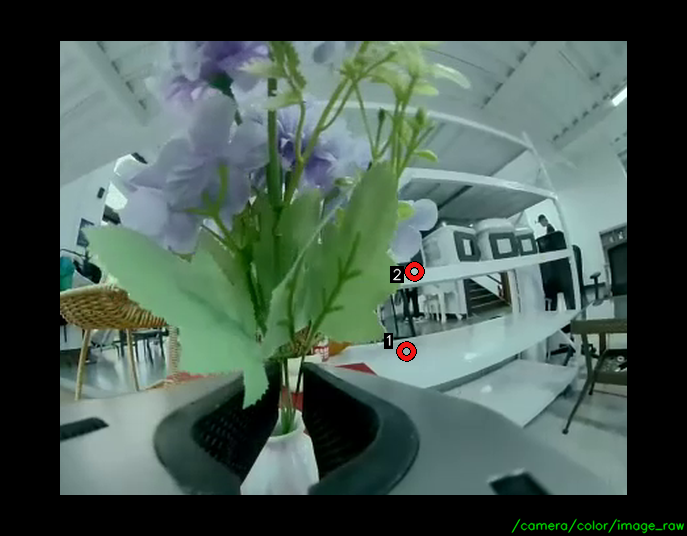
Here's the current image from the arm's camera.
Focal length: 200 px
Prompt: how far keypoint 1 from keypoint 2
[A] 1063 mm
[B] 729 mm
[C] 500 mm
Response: C

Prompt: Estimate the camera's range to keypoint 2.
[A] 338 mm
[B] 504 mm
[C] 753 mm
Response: C

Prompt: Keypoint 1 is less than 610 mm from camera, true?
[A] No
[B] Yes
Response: A

